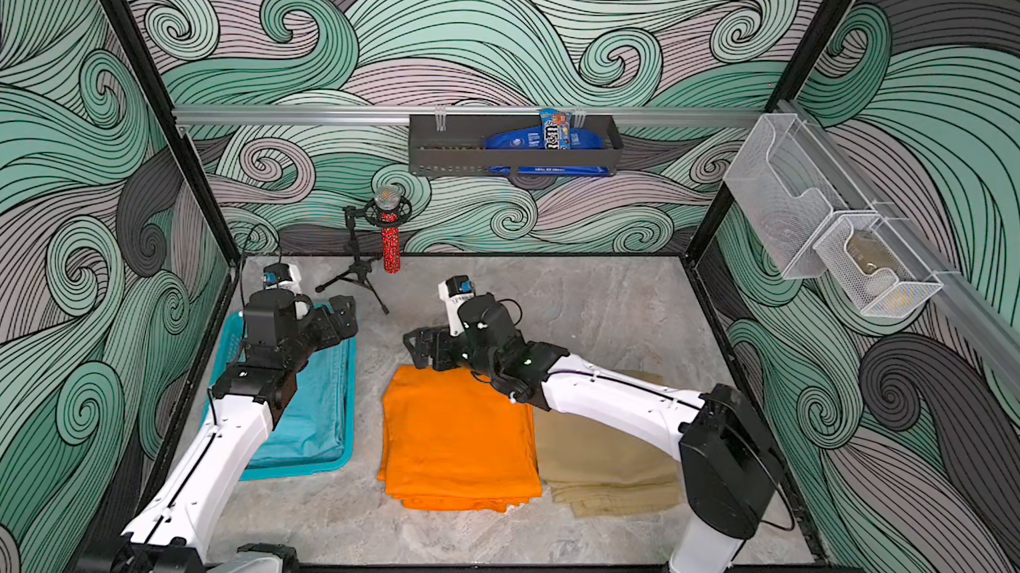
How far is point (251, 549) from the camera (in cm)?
67.1
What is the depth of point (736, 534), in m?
0.478
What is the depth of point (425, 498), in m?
0.839
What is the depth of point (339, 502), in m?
0.848
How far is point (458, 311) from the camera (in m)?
0.678
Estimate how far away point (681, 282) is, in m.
1.191
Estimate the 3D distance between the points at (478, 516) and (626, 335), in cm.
52.4
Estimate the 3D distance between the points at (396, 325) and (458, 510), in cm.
42.3
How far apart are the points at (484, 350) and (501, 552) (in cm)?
37.0
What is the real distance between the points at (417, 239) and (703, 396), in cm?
84.9
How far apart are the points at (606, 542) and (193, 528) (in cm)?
65.7
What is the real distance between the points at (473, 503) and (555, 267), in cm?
62.2
